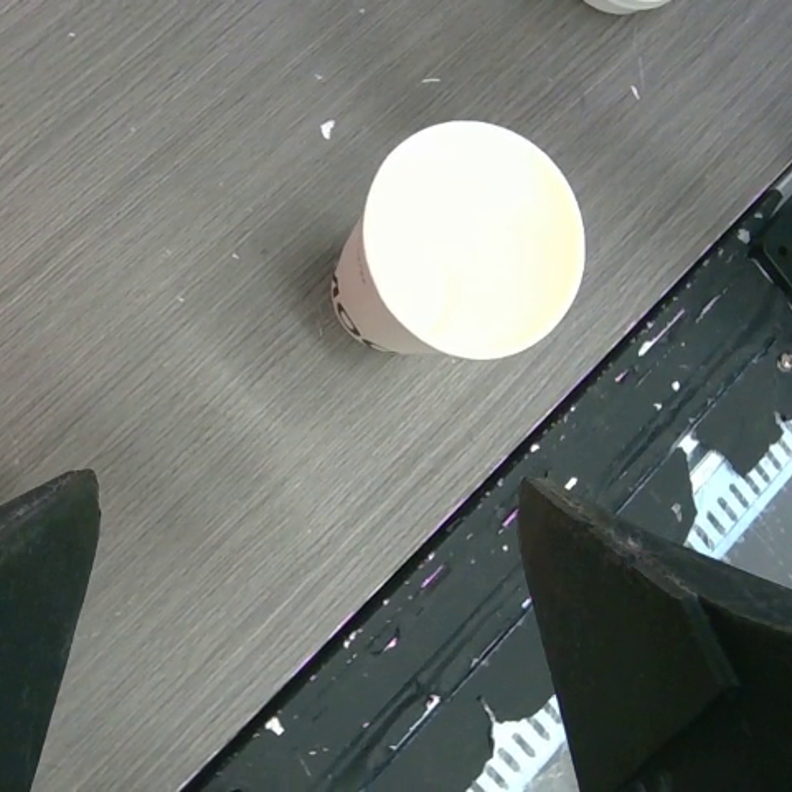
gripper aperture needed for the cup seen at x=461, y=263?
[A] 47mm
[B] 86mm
B
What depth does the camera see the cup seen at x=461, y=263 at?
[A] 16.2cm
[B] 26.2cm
B
